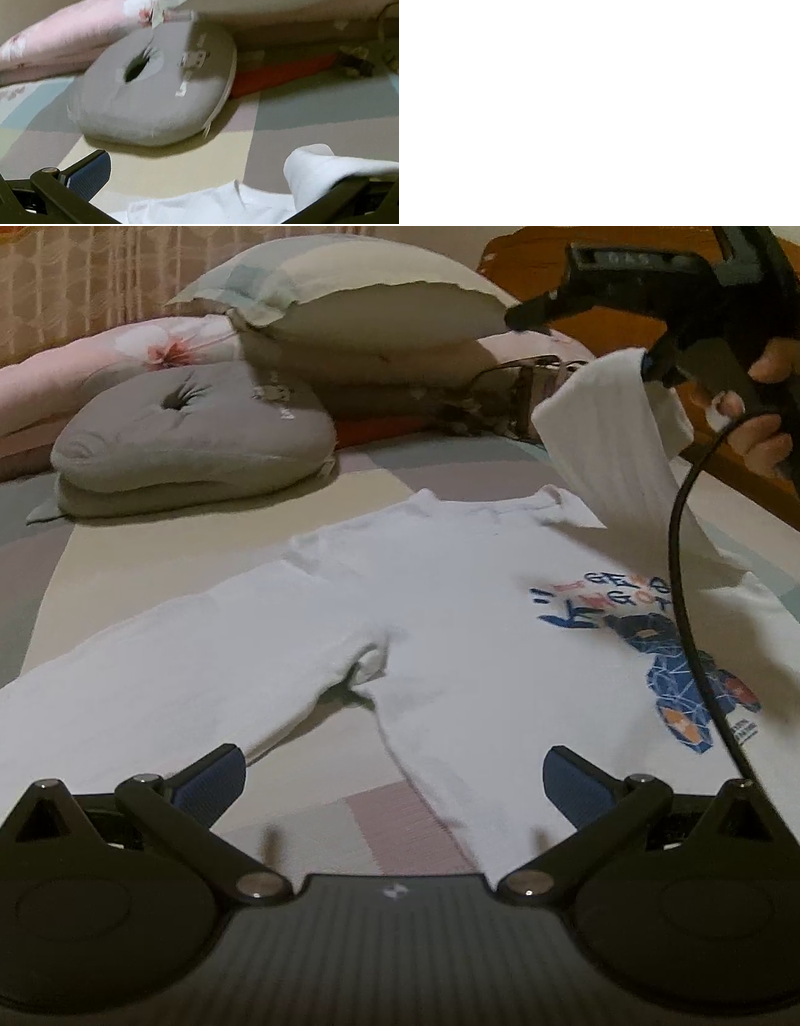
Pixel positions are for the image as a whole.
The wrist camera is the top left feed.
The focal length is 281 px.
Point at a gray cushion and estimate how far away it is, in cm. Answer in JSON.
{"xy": [155, 91], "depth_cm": 44.4}
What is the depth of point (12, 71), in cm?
94.3
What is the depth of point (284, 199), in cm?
28.8
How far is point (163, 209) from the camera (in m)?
0.32
